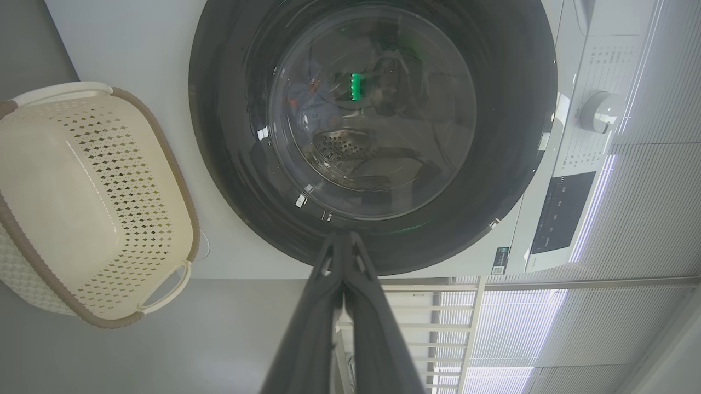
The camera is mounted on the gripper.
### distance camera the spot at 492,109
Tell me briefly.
The spot at 492,109 is at a depth of 32.9 cm.

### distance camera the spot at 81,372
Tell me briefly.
The spot at 81,372 is at a depth of 37.0 cm.

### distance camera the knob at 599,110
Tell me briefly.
The knob at 599,110 is at a depth of 33.3 cm.

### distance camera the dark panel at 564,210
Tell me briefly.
The dark panel at 564,210 is at a depth of 41.6 cm.

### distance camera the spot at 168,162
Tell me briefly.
The spot at 168,162 is at a depth of 42.2 cm.

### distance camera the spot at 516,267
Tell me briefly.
The spot at 516,267 is at a depth of 46.5 cm.

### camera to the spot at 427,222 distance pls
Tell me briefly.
Seen from the camera, the spot at 427,222 lies at a depth of 40.2 cm.

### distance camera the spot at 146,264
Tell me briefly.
Seen from the camera, the spot at 146,264 lies at a depth of 43.1 cm.

